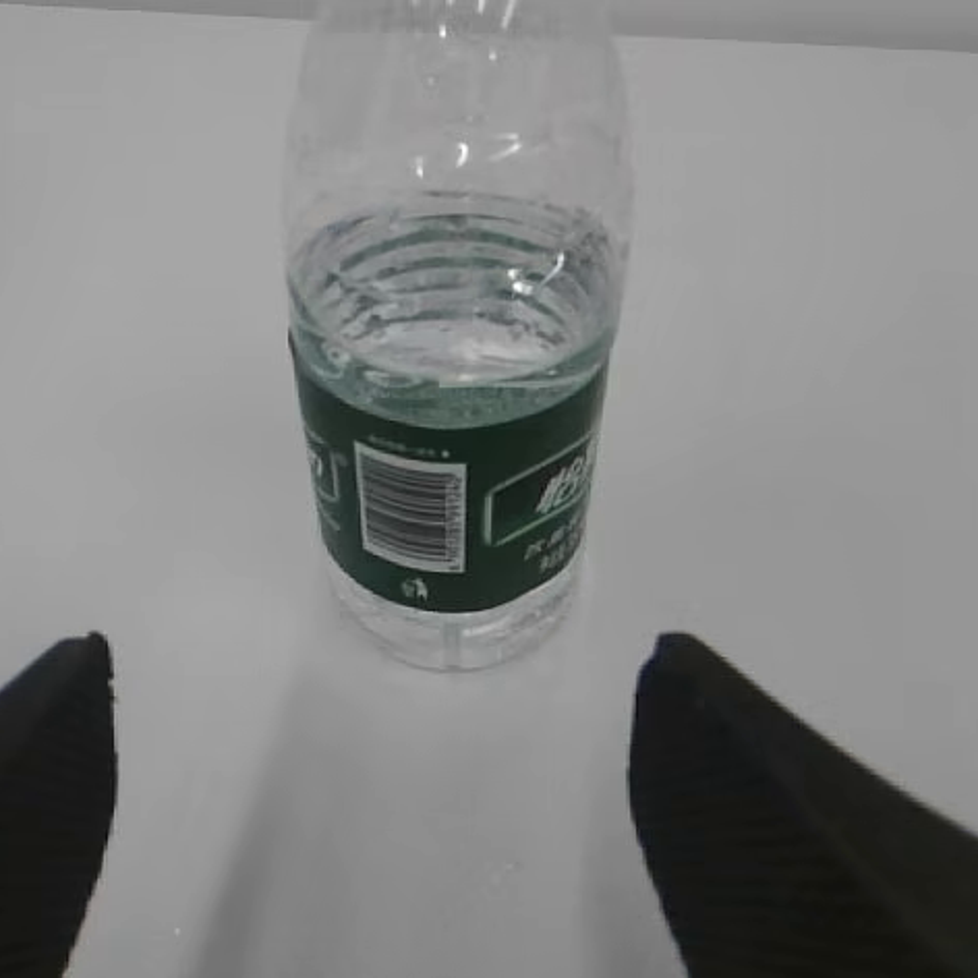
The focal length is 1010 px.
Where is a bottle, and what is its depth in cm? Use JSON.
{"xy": [456, 374], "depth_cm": 16.7}
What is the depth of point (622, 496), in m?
0.27
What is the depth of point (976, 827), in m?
0.20
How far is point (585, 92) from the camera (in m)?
0.43
